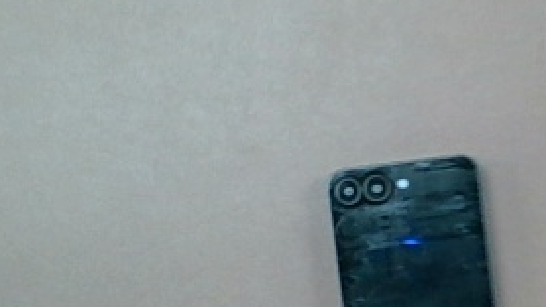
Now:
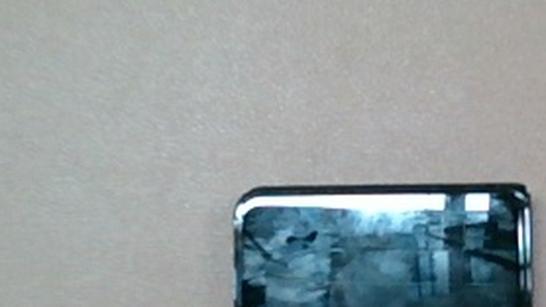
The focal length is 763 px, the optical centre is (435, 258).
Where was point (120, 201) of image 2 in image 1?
[221, 118]
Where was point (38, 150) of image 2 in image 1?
[174, 94]
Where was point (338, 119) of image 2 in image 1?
[334, 64]
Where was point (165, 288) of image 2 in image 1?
[250, 163]
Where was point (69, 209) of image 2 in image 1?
[194, 125]
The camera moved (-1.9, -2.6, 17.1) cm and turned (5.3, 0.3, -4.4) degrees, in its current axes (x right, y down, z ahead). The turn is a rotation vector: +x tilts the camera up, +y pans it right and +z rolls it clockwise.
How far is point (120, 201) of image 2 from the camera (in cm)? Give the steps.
Same point in image 1: (221, 118)
Lens distortion: small
Corrected for the turn = (221, 118) rotated by (-5.3, -0.3, 4.4) degrees = (228, 174)
Shift in x = 228 - 120 = 108 px
Pixels from centre = 228 - 435 = -207 px
Depth = (focal length · move right - pixels from centre · move ahead) / shift = (763 · (-1.9) - (-207) · 17.1) / 108 = (-1449.7 - (-3539.7)) / 108 = 2090 / 108 = 19.4 cm
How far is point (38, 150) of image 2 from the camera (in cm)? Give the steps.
Same point in image 1: (174, 94)
Lens distortion: small
Corrected for the turn = (174, 94) rotated by (-5.3, -0.3, 4.4) degrees = (184, 147)
Shift in x = 184 - 38 = 146 px
Pixels from centre = 184 - 435 = -251 px
Depth = (focal length · move right - pixels from centre · move ahead) / shift = (763 · (-1.9) - (-251) · 17.1) / 146 = (-1449.7 - (-4292.1)) / 146 = 2842.4 / 146 = 19.5 cm
